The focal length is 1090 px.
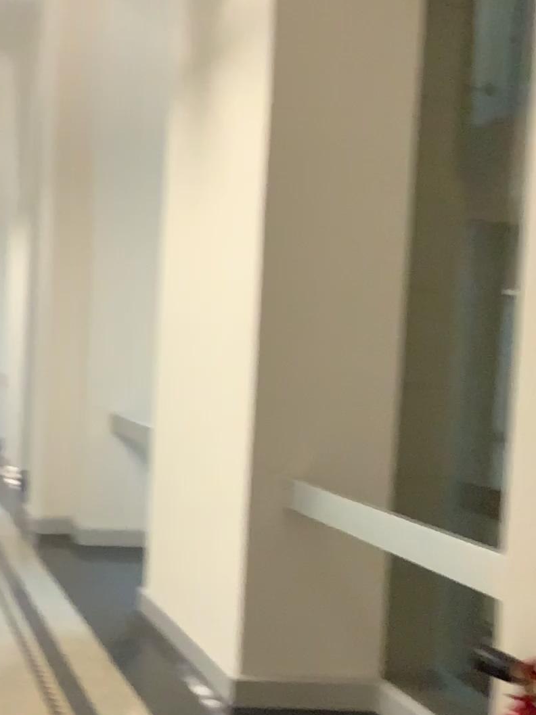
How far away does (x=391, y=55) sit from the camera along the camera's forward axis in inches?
176

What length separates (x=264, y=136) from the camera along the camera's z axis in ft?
14.6

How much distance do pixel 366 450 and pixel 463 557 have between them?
4.28ft

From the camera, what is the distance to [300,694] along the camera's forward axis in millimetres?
4497

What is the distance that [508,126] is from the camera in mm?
4803

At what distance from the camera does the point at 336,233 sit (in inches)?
176

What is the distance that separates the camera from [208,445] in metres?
4.92

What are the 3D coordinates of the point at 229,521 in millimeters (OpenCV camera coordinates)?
(-165, 703, 4620)

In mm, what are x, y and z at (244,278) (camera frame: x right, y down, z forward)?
(-96, -324, 4483)

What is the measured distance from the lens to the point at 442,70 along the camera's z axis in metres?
4.50

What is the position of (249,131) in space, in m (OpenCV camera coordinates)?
(-0.08, -0.93, 4.55)

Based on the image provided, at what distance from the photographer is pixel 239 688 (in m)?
4.53

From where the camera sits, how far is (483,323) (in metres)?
4.83
